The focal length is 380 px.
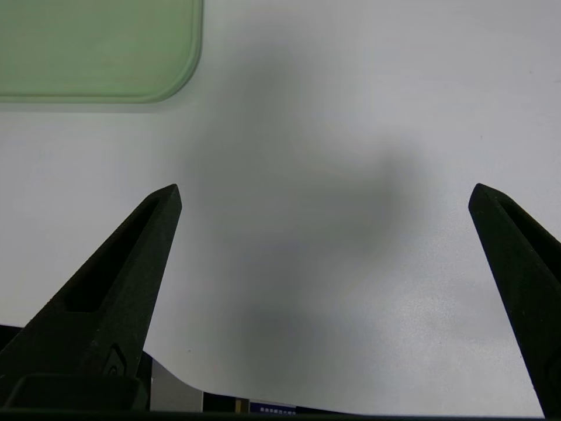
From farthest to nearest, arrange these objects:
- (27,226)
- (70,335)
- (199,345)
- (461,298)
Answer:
(27,226) > (199,345) > (461,298) > (70,335)

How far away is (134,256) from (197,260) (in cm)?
14.1

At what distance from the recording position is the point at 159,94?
0.224 m

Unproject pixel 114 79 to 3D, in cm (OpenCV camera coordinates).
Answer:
(-9.9, -7.9, 23.0)

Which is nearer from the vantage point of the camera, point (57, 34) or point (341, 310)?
point (341, 310)

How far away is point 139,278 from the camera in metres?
0.088

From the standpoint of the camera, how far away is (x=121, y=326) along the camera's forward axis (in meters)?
0.078

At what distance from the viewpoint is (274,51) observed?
0.699 feet

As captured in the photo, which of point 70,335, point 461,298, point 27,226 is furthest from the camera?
point 27,226

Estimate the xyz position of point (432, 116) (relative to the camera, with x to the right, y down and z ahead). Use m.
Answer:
(0.080, -0.050, 0.198)

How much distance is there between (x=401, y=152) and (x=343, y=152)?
31 millimetres

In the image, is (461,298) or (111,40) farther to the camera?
(111,40)

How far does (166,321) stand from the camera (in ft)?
0.755

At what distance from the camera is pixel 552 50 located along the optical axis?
186 mm

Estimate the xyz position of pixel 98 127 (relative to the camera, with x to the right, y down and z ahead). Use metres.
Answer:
(-0.112, -0.051, 0.236)

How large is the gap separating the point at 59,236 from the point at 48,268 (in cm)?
2.2

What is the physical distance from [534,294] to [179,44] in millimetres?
215

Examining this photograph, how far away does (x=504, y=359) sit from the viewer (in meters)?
0.193

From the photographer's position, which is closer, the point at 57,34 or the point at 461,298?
the point at 461,298

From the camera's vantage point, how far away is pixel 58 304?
7.4 centimetres

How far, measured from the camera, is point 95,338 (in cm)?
6.7

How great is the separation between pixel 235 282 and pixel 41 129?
0.158 metres

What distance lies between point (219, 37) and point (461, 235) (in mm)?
174
